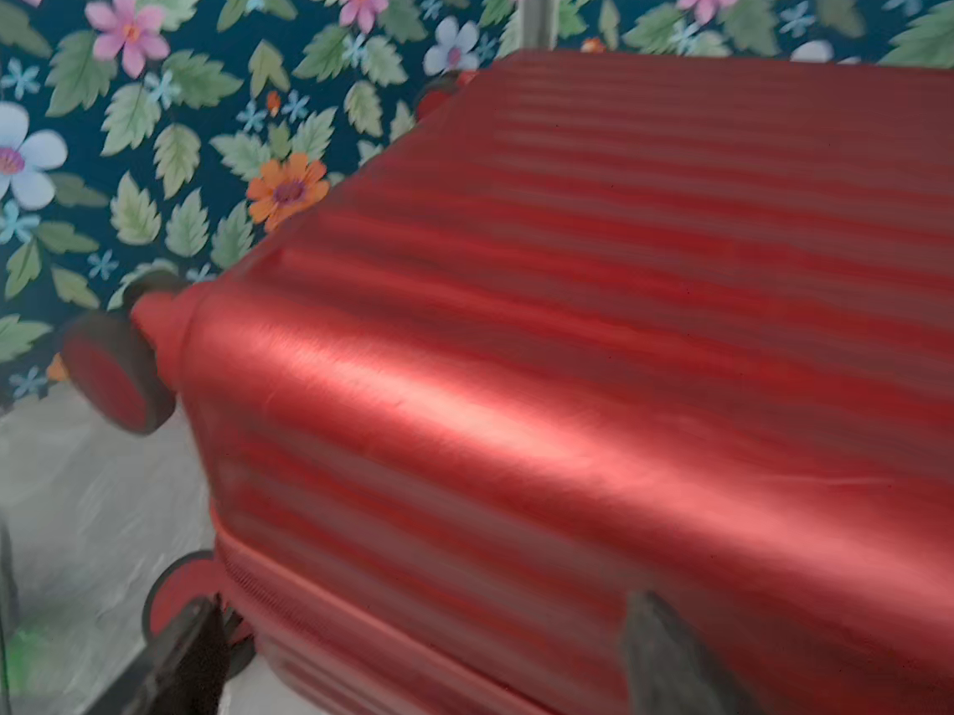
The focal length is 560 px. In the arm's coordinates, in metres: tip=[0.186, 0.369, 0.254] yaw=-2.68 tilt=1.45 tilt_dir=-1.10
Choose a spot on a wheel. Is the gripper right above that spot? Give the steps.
Wheel: pixel (111, 371)
Going straight down, the gripper lands at: (420, 681)
Offset right in the picture ~ -0.133 m
Offset up in the picture ~ 0.134 m
Picture right, in the arm's axes = (cos(yaw), sin(yaw)) = (cos(-2.68), sin(-2.68)) = (-0.895, -0.445)
Picture up, in the arm's axes = (-sin(yaw), cos(yaw)) = (0.445, -0.895)
Move = offset right * picture right + offset up * picture up = -0.133 * (-0.895, -0.445) + 0.134 * (0.445, -0.895) = (0.179, -0.061) m
Target = tip + move = (0.186, 0.369) + (0.179, -0.061) = (0.365, 0.308) m
Length of the move = sqrt(0.179**2 + (-0.061)**2) = 0.189 m
Lined up (within 0.02 m)? 0.189 >= 0.02, so no
